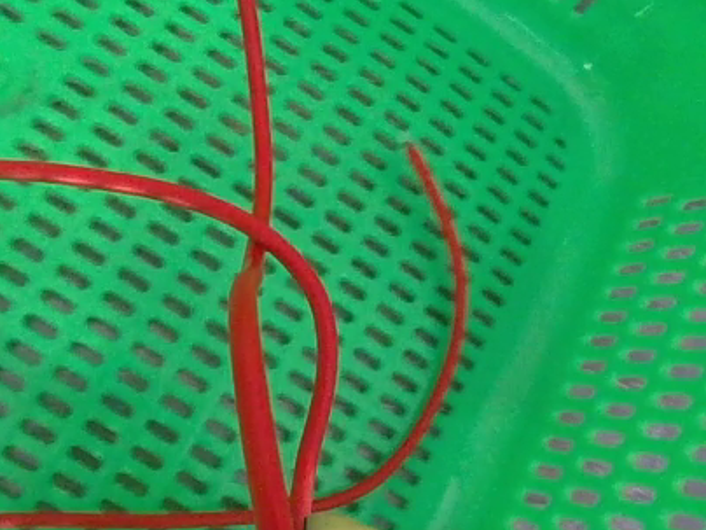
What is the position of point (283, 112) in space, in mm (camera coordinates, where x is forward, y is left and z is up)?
(175, 18, 38)

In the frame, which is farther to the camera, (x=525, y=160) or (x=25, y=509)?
(x=525, y=160)

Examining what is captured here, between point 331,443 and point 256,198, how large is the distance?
61 millimetres

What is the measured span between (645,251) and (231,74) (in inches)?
4.43

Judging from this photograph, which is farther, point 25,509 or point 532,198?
point 532,198

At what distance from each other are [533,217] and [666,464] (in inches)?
3.07

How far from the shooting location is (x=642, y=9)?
0.184 metres

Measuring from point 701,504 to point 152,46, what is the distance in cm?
15.4

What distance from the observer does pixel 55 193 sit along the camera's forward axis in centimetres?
15.3

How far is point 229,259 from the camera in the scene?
0.532 ft

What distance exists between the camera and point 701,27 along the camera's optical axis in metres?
0.175

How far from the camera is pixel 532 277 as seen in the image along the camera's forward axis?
190 mm

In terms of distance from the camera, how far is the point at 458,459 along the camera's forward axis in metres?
0.173

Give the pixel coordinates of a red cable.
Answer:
(263, 231)

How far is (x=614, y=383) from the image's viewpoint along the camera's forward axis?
160 mm

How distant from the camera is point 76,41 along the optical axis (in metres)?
0.161

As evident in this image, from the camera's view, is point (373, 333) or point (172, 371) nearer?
point (172, 371)

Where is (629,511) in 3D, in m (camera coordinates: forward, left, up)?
(0.138, -0.055, -0.049)
